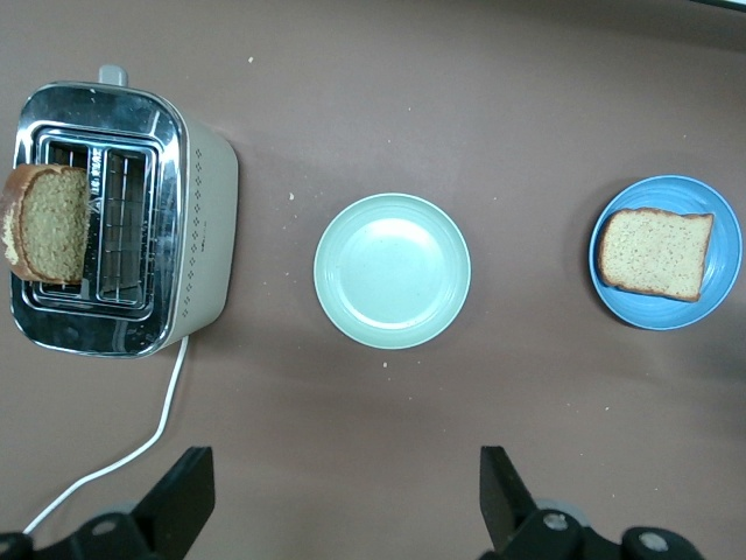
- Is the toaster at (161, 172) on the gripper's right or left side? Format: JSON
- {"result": "left"}
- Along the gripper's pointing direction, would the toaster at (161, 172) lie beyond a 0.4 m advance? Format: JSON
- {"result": false}
